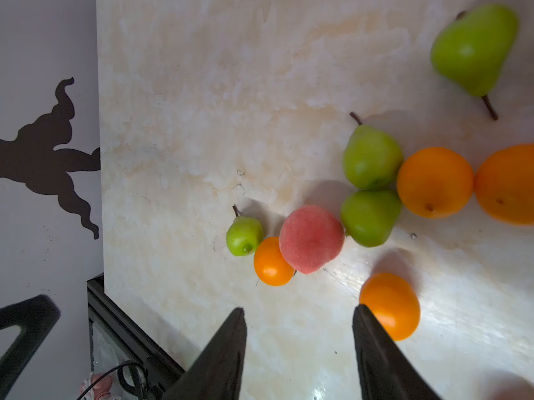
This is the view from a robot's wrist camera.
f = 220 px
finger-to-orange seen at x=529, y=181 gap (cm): 11
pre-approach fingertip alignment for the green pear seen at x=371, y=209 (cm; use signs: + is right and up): 4, 3
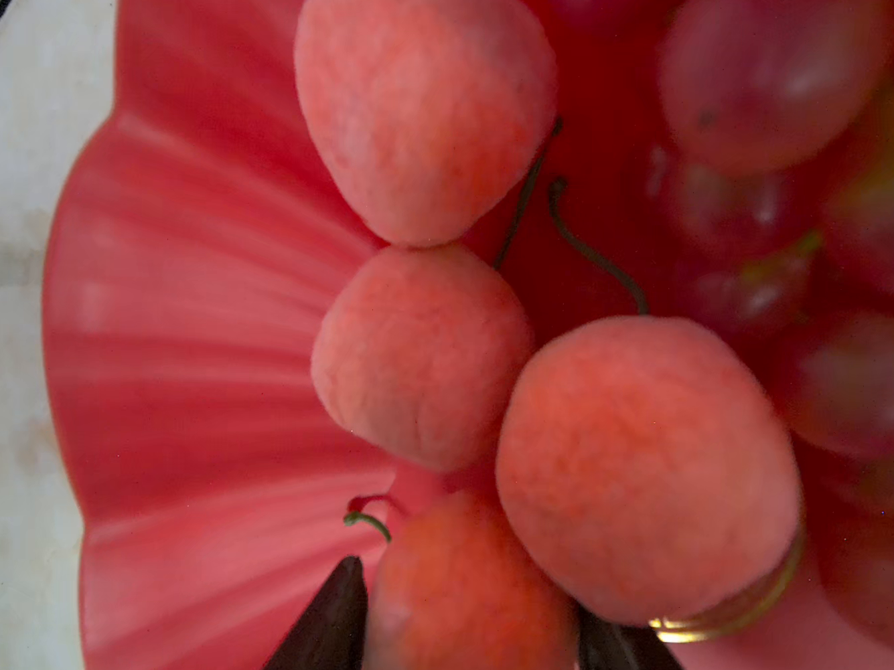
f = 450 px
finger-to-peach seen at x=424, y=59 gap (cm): 9
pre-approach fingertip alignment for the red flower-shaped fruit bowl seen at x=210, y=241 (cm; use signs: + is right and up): -6, 6
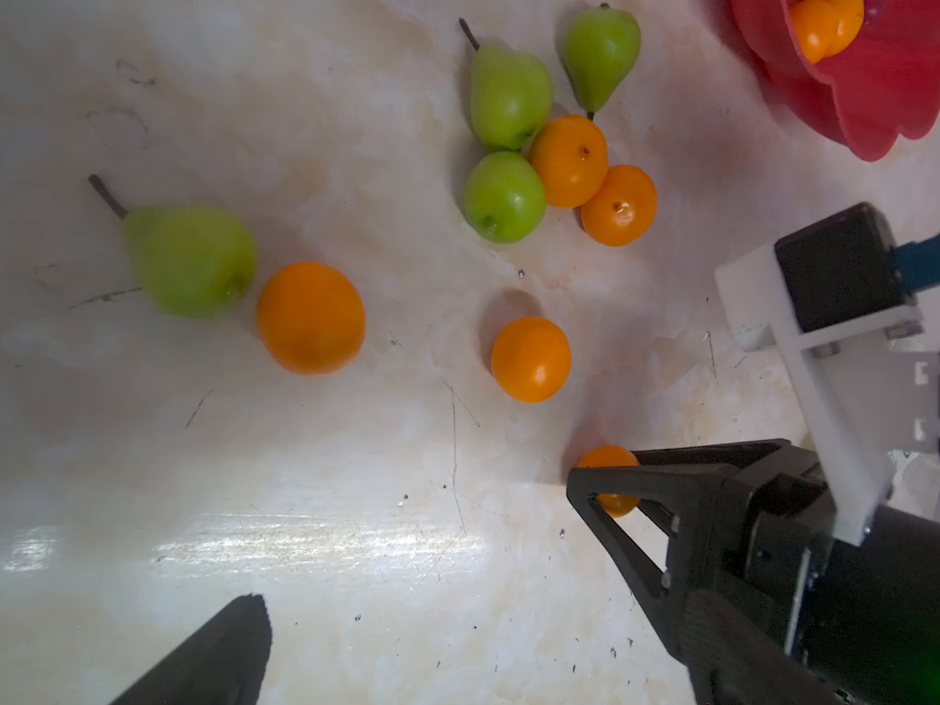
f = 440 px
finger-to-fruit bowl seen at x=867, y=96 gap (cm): 38
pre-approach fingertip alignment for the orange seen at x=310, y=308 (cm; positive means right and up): -4, 5
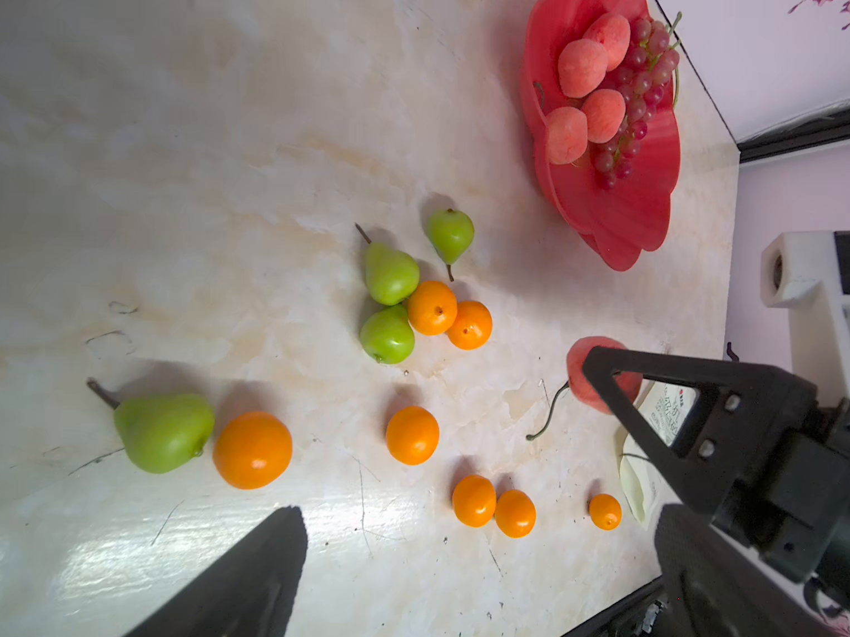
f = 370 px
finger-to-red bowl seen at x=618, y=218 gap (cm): 36
